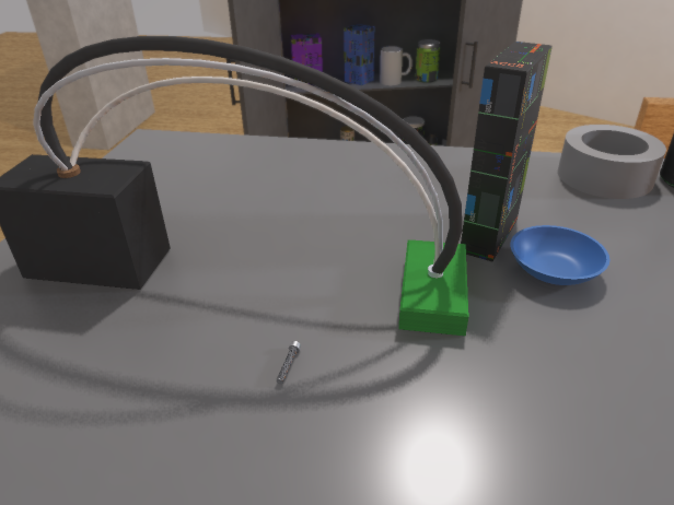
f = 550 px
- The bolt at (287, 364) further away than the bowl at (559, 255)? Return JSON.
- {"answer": false}
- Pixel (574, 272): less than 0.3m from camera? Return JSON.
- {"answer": false}
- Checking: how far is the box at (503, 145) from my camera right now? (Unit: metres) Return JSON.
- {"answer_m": 0.489}
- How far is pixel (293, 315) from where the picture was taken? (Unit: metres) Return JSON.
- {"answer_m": 0.497}
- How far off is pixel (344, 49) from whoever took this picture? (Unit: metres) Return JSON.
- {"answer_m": 1.977}
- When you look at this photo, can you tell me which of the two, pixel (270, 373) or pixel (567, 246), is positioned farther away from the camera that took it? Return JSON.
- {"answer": "pixel (567, 246)"}
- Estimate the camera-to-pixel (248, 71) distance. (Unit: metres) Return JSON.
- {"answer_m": 0.395}
